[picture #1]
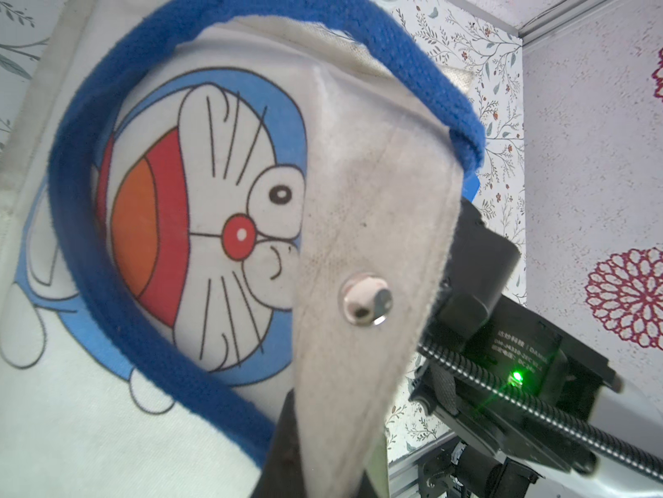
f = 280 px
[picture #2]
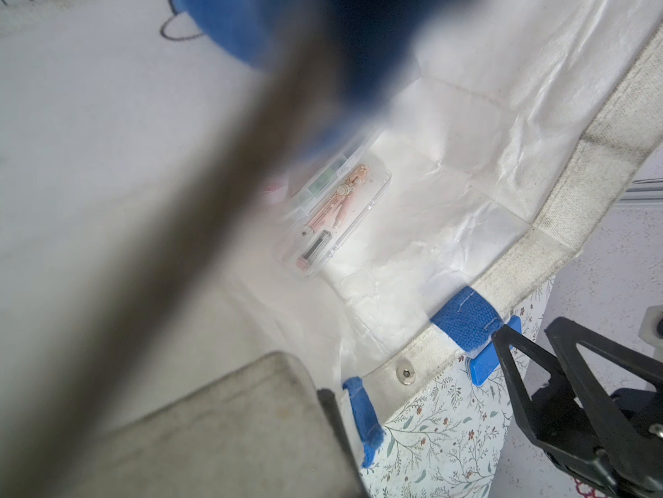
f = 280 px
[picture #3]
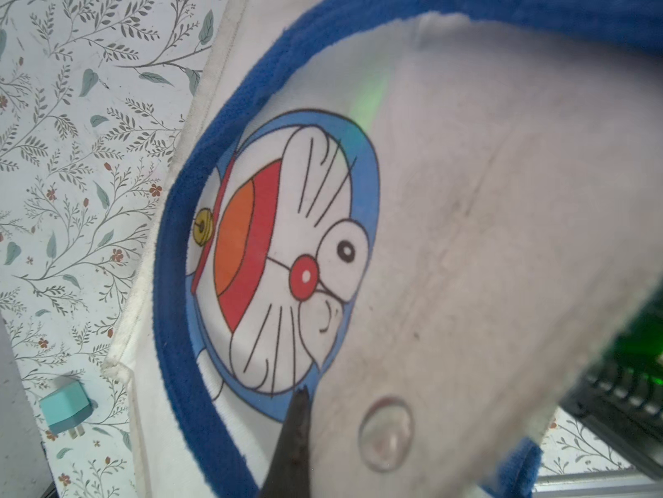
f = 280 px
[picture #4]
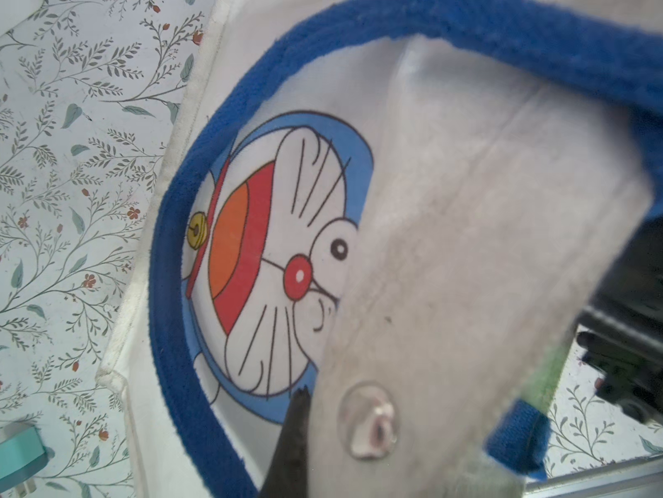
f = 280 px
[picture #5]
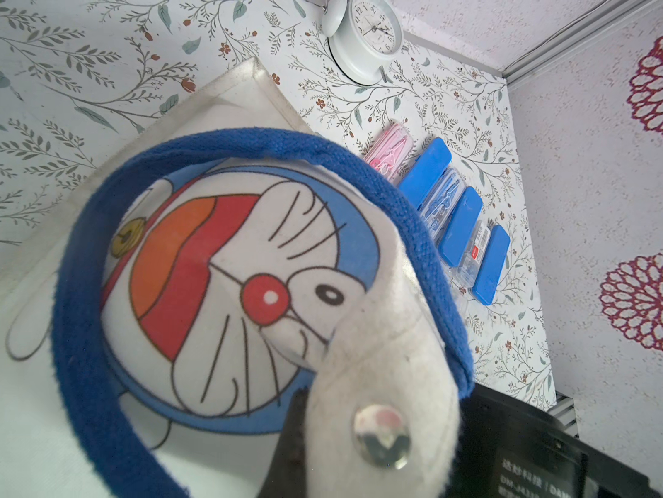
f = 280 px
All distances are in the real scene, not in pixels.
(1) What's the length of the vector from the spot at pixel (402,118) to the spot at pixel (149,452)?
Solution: 19.9 inches
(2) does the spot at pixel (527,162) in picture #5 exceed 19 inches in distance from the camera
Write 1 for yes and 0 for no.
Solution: 1
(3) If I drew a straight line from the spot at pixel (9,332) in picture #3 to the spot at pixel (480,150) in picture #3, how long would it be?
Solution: 21.9 inches
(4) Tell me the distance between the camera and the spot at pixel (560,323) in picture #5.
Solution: 26.8 inches
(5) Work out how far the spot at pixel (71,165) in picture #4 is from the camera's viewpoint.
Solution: 12.1 inches
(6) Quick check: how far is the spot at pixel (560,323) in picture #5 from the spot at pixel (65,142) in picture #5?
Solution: 36.9 inches
